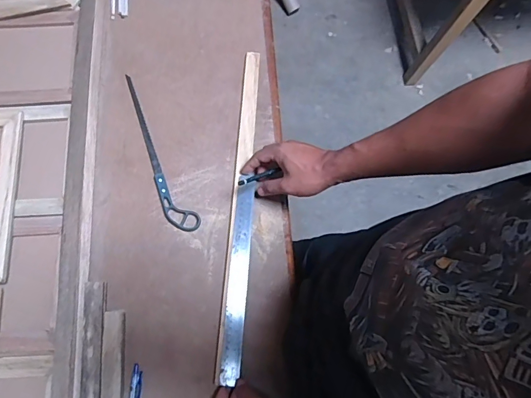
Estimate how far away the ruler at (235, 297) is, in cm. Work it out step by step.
Endpoints: (245, 182), (229, 388)
True size ≈ 32.6 cm
Size in the image = √((245 − 229)² + (388 − 182)²) = 207 px
Focal length ≈ 390 px
Depth = focal length × true size ÷ size in the image = 390 × 32.6 ÷ 207 = 61.4 cm
